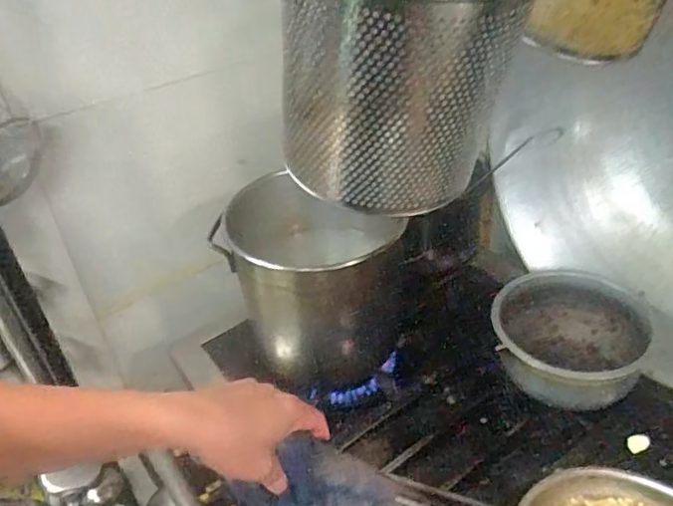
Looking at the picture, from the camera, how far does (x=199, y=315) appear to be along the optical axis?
1.233 metres

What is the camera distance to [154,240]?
1.179m

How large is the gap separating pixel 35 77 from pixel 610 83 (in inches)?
47.05

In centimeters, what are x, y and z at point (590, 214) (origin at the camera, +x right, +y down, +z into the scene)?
(43.1, -6.5, 96.1)

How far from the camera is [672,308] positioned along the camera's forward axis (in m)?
0.900

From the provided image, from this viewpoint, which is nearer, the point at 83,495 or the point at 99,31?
the point at 83,495

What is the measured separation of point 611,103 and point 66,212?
97.6cm

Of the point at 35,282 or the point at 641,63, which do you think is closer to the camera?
the point at 641,63

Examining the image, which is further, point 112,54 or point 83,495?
point 112,54

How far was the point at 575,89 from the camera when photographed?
3.006ft

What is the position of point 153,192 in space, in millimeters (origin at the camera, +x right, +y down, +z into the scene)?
(-371, -122, 1151)

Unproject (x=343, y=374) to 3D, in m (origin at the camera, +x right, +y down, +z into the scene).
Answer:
(0.012, 0.199, 0.931)

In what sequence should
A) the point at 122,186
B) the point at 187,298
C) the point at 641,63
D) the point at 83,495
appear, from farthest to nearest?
1. the point at 187,298
2. the point at 122,186
3. the point at 83,495
4. the point at 641,63

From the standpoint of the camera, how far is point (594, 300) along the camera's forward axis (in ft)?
2.898

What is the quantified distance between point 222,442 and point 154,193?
804mm

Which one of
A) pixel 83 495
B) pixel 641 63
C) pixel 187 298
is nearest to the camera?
pixel 641 63

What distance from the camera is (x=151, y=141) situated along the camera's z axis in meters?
1.104

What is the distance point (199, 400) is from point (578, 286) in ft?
2.139

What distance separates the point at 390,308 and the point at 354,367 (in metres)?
0.114

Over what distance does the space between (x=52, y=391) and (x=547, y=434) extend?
0.687 metres

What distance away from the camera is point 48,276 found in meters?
1.058

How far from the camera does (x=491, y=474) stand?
817 mm

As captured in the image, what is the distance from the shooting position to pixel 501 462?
825mm
